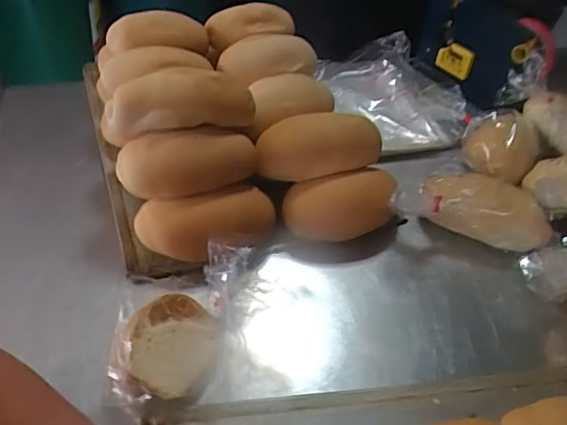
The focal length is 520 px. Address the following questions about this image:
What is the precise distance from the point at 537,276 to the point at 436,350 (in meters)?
0.138

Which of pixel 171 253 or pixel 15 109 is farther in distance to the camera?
pixel 15 109

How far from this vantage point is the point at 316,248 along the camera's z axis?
565 millimetres

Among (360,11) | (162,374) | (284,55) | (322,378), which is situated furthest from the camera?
(360,11)

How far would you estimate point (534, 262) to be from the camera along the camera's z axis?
54.0cm

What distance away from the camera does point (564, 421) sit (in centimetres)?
41.6

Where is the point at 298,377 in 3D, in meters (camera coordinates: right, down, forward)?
(0.014, 0.146, 0.462)

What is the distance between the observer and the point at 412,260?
582 mm

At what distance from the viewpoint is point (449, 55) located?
2.722 ft

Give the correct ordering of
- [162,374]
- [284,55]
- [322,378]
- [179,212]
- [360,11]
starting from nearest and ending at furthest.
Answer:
1. [162,374]
2. [322,378]
3. [179,212]
4. [284,55]
5. [360,11]

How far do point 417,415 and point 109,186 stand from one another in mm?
412

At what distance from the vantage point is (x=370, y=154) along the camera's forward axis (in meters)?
0.581

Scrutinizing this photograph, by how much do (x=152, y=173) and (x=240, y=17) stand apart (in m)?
0.318

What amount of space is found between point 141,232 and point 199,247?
6.6cm

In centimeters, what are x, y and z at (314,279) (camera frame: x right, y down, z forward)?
(3.1, 6.8, 53.2)

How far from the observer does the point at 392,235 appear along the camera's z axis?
59.7 centimetres

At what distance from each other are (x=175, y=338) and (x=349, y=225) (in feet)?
0.761

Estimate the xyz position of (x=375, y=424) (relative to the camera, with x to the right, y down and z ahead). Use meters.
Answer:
(0.076, 0.174, 0.431)

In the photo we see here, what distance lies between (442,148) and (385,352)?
1.097 ft

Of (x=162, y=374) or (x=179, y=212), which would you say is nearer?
(x=162, y=374)

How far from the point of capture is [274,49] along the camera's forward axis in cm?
67.2

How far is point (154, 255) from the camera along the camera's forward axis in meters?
0.540
